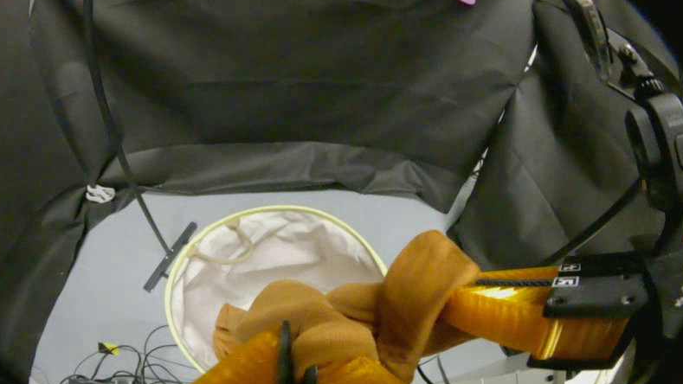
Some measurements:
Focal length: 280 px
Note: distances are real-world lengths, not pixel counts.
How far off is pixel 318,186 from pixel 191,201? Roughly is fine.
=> 52 centimetres.
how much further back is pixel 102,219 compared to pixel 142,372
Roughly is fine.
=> 30 centimetres.
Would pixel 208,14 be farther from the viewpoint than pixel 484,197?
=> No.
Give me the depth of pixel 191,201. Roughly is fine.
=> 96 centimetres.
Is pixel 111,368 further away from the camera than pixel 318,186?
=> No.
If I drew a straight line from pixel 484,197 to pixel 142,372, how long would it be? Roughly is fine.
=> 139 centimetres.
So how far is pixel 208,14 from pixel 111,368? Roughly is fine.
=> 114 centimetres.
